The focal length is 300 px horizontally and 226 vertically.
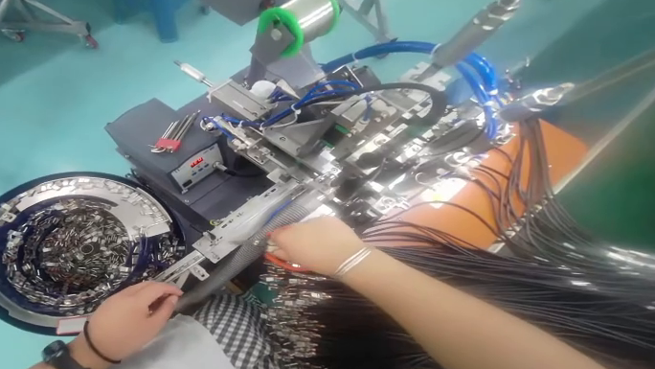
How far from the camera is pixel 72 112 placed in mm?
1161

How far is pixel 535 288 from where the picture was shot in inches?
19.35

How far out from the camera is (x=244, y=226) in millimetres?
433

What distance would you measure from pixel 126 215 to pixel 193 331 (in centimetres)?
22.4

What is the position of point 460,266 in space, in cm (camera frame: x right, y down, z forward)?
(17.4, 15.4, 50.1)

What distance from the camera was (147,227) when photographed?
353mm

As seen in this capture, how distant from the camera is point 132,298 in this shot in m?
0.256

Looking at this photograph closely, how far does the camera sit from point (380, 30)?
1.592 m

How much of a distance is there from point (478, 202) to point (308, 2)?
0.447 metres

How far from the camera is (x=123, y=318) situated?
0.791 ft

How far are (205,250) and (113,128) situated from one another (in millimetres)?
357

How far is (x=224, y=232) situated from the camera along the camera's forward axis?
0.422 m

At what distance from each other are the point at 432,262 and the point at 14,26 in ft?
6.669

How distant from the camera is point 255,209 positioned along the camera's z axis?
1.489ft

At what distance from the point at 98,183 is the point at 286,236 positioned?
290 millimetres

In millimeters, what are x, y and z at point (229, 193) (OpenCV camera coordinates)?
(-189, 20, 584)

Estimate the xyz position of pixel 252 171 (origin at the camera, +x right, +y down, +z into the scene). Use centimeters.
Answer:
(-14.2, -3.5, 58.4)
